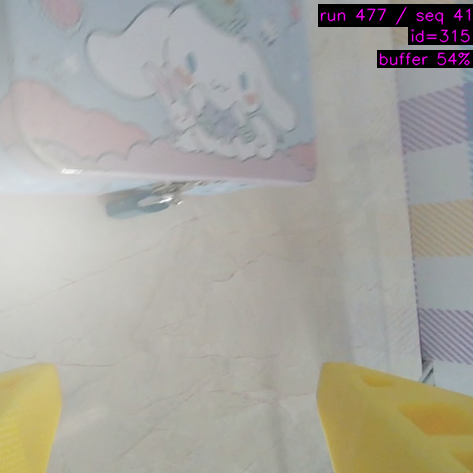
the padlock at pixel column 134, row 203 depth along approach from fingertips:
115 millimeters
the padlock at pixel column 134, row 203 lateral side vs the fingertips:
Left
